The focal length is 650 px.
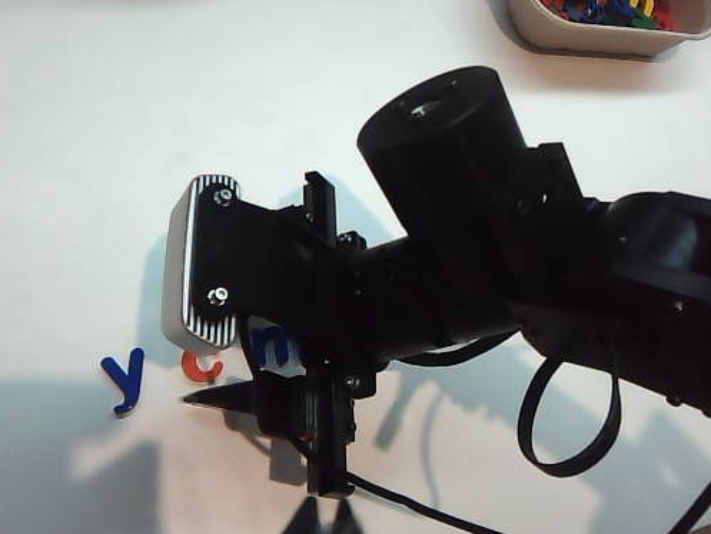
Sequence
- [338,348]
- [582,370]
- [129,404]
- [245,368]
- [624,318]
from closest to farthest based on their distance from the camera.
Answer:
[624,318]
[338,348]
[129,404]
[245,368]
[582,370]

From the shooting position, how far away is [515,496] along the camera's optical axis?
40.7cm

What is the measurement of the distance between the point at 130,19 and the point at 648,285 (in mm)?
385

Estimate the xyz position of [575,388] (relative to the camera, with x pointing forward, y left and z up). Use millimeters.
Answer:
(441, -151, -84)

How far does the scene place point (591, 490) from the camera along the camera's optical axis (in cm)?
42.0

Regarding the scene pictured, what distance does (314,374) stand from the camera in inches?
12.27

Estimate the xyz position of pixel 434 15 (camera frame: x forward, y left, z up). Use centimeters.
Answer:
(51.8, -6.3, 20.2)

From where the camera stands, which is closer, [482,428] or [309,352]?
[309,352]

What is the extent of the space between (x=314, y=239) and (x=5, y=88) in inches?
9.45

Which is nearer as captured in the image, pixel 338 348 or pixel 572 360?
pixel 572 360

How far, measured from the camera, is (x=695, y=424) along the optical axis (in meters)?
0.46

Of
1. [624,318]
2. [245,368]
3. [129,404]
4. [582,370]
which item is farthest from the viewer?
[582,370]

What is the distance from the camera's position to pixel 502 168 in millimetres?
237

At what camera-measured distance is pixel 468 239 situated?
251mm

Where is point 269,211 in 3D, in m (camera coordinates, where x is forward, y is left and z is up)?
(0.286, 0.037, 0.024)

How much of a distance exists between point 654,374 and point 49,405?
30.5 centimetres

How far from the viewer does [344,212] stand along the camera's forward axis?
17.39 inches

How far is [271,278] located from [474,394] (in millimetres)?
200

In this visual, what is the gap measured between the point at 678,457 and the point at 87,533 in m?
0.38

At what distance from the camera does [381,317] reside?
0.30 m

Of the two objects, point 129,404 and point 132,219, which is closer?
point 129,404

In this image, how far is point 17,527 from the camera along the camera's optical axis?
13.40 inches

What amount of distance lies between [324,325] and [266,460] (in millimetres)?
123
